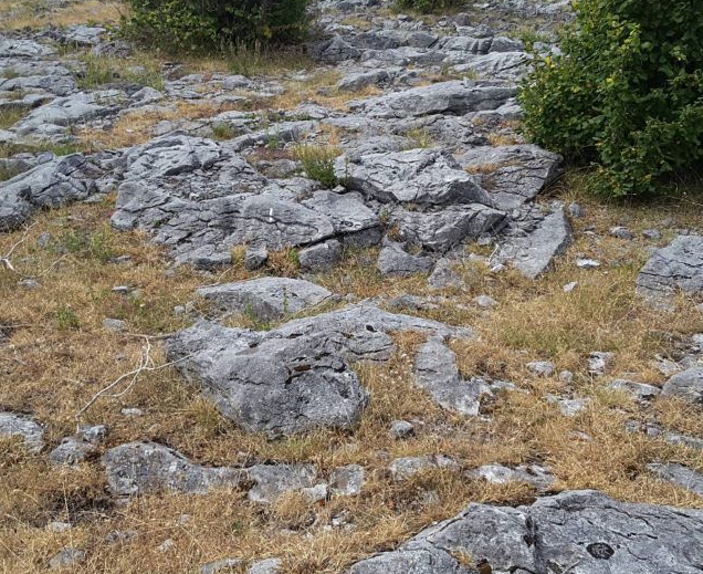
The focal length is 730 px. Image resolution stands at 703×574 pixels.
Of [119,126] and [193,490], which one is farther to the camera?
[119,126]

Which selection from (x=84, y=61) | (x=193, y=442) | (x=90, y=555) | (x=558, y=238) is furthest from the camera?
(x=84, y=61)

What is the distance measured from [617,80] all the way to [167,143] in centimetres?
502

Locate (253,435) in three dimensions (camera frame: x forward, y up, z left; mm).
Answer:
(4083, -833, 549)

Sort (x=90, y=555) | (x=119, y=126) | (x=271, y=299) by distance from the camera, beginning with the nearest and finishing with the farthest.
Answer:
(x=90, y=555) → (x=271, y=299) → (x=119, y=126)

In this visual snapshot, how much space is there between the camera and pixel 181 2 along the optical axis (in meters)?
13.9

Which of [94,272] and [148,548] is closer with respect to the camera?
[148,548]

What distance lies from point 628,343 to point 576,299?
2.18 ft

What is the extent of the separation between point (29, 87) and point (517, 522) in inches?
454

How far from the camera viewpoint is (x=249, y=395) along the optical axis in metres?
4.21

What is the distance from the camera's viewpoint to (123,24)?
48.6 feet

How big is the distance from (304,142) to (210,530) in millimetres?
6443

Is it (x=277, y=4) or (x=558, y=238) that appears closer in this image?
(x=558, y=238)

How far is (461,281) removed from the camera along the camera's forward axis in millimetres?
6149

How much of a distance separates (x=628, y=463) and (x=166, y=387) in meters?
2.73

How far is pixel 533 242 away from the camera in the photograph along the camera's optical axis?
264 inches

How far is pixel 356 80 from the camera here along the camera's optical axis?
12002 mm

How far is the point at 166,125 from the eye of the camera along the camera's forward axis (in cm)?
1009

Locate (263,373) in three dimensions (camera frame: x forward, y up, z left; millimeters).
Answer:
(4299, -509, 517)

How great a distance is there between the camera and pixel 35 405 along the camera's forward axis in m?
4.40

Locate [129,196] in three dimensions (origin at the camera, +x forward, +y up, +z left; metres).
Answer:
(7.69, 0.94, 2.31)

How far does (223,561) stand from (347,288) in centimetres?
327

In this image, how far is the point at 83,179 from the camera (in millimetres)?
8233
